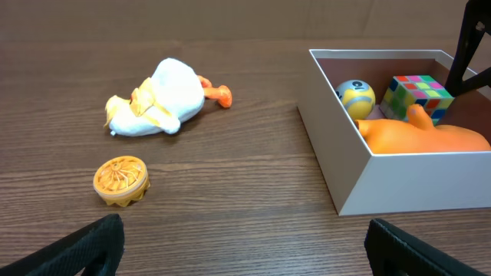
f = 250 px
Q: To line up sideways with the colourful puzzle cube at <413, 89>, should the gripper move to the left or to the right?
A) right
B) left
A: A
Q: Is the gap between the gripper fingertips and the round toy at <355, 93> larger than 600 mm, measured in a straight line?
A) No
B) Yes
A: A
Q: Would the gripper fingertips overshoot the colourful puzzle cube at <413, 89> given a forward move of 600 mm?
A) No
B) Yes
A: B
